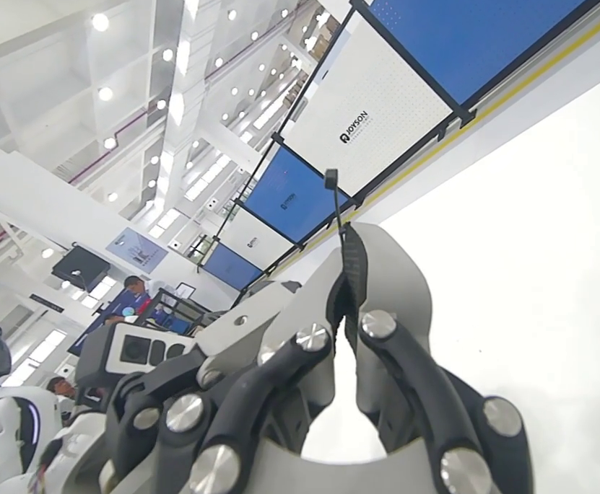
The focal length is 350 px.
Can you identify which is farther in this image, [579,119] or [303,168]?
[303,168]

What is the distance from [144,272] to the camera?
5.474 metres

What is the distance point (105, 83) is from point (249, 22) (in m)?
3.162

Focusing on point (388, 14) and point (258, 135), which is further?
point (258, 135)

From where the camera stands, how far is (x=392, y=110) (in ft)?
8.032

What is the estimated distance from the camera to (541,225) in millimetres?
264

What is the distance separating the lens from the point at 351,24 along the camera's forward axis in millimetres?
2170

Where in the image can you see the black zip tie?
[331, 179]

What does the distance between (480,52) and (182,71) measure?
6841 mm

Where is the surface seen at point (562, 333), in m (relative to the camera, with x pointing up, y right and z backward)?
(-0.059, 0.180, -0.194)

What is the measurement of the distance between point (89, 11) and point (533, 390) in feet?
23.322

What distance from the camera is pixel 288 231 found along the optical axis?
4.172m

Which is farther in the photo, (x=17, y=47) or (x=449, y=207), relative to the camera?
(x=17, y=47)

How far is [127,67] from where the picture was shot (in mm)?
6982

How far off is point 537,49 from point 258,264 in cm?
401.2

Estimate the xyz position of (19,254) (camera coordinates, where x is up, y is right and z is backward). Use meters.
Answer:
(-0.150, -5.517, -7.479)

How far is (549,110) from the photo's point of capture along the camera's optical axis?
1.370 m

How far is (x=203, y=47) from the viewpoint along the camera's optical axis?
282.61 inches
